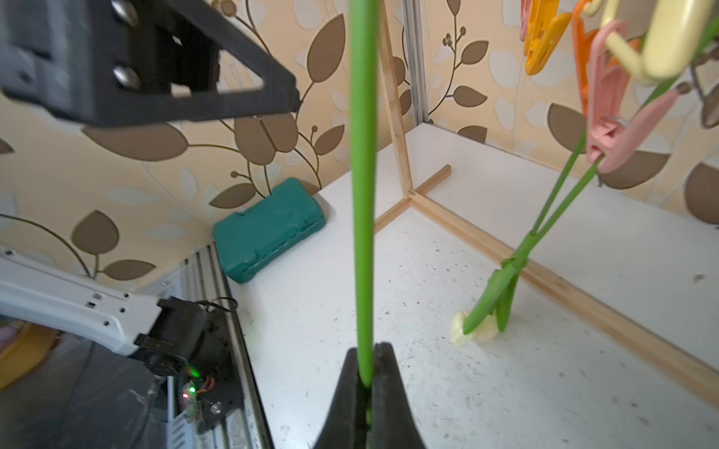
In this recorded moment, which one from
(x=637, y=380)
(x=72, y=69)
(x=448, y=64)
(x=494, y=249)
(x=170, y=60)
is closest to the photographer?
(x=72, y=69)

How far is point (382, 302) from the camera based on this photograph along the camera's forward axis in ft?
1.471

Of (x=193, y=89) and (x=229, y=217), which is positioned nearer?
(x=193, y=89)

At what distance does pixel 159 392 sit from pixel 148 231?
335mm

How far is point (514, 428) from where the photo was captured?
0.300m

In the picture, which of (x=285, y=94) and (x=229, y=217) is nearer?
(x=285, y=94)

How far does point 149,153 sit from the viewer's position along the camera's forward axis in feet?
1.694

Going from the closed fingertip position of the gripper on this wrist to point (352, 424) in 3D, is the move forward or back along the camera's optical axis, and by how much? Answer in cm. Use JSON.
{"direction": "back", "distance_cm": 3.3}

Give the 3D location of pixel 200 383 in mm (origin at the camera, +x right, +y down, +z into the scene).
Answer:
(-270, 251, 411)

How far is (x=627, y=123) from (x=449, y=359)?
13.09 inches

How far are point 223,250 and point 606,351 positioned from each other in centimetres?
68.4

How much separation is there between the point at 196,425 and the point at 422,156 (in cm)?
69.8

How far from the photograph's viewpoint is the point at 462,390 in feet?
1.104

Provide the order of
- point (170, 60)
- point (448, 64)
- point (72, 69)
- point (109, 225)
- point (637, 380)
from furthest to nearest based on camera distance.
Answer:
point (448, 64) → point (109, 225) → point (637, 380) → point (170, 60) → point (72, 69)

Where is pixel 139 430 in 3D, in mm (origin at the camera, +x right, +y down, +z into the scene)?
(-363, 314, 402)

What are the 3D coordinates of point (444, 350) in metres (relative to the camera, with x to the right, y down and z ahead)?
(0.118, 0.181, 0.373)

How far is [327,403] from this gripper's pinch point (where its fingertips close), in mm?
342

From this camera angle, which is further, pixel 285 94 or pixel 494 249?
pixel 494 249

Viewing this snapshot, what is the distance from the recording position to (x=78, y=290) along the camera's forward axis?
1.032 ft

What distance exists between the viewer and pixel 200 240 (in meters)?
0.660

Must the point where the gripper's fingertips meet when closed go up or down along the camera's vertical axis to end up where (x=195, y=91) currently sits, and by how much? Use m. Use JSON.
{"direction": "up", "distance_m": 0.112}

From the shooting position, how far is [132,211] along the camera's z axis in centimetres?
55.0

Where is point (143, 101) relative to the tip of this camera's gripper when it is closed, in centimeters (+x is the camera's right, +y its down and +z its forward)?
(-9.6, -9.8, 1.2)

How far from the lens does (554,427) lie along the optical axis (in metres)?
0.292

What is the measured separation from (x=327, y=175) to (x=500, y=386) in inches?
24.65

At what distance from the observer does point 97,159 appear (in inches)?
18.90

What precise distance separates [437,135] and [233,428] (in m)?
0.769
